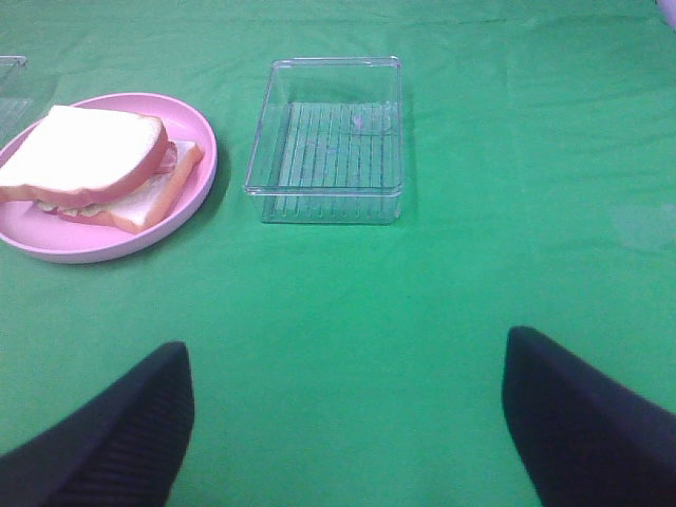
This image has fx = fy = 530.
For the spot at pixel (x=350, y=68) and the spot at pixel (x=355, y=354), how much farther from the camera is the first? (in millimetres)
182 mm
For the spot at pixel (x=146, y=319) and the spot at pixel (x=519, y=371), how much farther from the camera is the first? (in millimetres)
300 mm
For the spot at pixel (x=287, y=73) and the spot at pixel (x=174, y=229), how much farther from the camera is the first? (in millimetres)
117 mm
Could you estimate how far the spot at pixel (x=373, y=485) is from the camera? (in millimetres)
325 mm
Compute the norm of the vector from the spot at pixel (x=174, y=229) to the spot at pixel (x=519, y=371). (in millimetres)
387 mm
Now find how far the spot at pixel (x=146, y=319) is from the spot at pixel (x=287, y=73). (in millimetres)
303 mm
